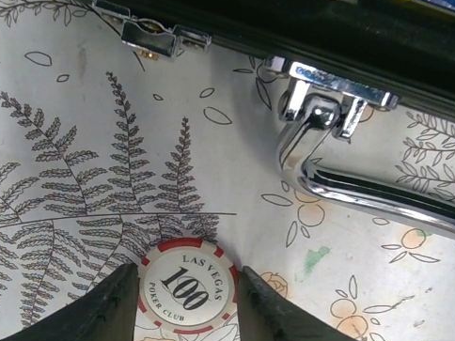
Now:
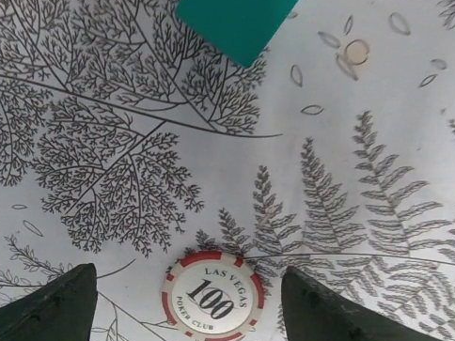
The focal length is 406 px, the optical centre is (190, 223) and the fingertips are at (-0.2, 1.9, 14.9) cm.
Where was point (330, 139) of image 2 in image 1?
out of view
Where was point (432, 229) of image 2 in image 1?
[26, 189]
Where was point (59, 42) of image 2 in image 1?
out of view
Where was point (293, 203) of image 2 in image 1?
out of view
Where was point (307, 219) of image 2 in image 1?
out of view
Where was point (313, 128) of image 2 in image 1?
out of view
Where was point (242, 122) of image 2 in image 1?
out of view
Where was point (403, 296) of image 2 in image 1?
[41, 261]
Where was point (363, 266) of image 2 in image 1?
out of view
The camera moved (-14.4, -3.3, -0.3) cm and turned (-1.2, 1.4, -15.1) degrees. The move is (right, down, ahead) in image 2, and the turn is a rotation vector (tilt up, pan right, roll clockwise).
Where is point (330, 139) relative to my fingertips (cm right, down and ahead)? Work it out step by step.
In image 1: out of view, so can't triangulate
Depth ≈ 13.7 cm
Right of the camera = (x - centre x) × depth / focal length = (330 - 190) × 13.7 / 406 = 4.7 cm
Down from the camera = (y - centre y) × depth / focal length = (139 - 223) × 13.7 / 406 = -2.8 cm
From the fingertips = (right, down, depth) - fingertips = (4.7, -2.8, 13.7) - (-0.2, 1.9, 14.9) = (4.9, -4.7, -1.2) cm
Would the fingertips close on that exact spot? no
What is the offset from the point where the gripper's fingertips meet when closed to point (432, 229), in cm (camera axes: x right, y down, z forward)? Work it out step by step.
In image 1: (26, 189)
Lens distortion: small
With the camera's turn undone = (26, 189) rotated by (1.2, -1.4, 15.1) degrees = (30, 137)
Parallax in x = 30 - 432 = -402 px
Pixels from centre = 30 - 190 = -160 px
Depth = (focal length × move right - pixels from centre × move ahead) / parallax = (406 × (-14.4) - (-160) × (-0.3)) / (-402) = (-5846.4 - 48) / (-402) = -5894.4 / (-402) = 14.7 cm
Right of the camera = (x - centre x) × depth / focal length = (432 - 190) × 14.7 / 406 = 8.8 cm
Down from the camera = (y - centre y) × depth / focal length = (229 - 223) × 14.7 / 406 = 0.2 cm
From the fingertips = (right, down, depth) - fingertips = (8.8, 0.2, 14.7) - (-0.2, 1.9, 14.9) = (9.0, -1.7, -0.2) cm
Would the fingertips close on that exact spot? no
